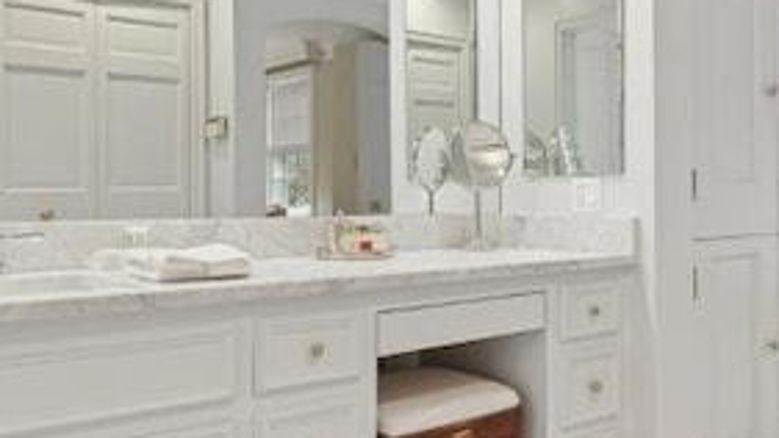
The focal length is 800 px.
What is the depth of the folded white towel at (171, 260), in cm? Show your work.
Endpoints: (93, 267), (251, 259)
Real size: about 36.1 cm
Size in pixels = sqrt((251 - 93)^2 + (267 - 259)^2) = 158 px
Distance = focal length * real size / size in pixels = 800 * 36.1 / 158 = 182.8 cm
